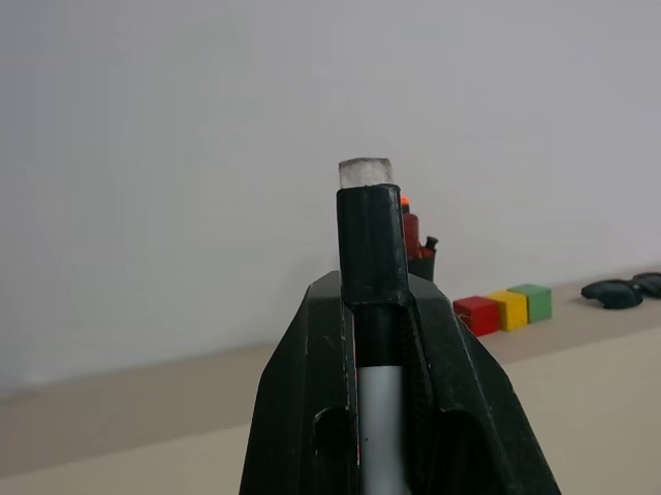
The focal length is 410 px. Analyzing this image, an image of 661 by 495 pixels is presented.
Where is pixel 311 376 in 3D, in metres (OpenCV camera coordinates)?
(-0.003, 0.019, 0.063)

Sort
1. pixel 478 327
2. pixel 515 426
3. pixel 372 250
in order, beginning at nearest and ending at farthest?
pixel 515 426 → pixel 372 250 → pixel 478 327

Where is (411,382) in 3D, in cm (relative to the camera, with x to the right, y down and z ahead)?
(1.4, 2.3, 7.1)

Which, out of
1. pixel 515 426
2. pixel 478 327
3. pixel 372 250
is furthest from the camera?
pixel 478 327

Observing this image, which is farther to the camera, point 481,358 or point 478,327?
point 478,327

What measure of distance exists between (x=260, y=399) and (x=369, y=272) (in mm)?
31

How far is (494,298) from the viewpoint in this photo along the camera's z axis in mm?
529

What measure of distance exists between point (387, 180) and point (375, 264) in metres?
0.017

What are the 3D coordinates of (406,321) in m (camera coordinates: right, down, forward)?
(0.014, 0.013, 0.076)

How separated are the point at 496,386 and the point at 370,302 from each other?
26 millimetres

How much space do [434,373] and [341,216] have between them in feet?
0.119

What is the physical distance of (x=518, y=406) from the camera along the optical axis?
0.060 metres

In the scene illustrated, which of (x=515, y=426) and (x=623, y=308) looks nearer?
(x=515, y=426)

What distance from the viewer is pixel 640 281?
57.4 cm

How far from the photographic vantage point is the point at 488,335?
50.9 cm

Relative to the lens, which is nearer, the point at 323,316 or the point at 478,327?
the point at 323,316

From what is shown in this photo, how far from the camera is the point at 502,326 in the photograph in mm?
518

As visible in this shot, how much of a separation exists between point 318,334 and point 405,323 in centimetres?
1.7

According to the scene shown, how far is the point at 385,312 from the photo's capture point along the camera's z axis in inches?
3.06

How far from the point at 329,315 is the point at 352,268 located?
10 millimetres

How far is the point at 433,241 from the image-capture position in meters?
0.488

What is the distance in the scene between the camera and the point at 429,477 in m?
0.063

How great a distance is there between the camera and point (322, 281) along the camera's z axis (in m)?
0.092
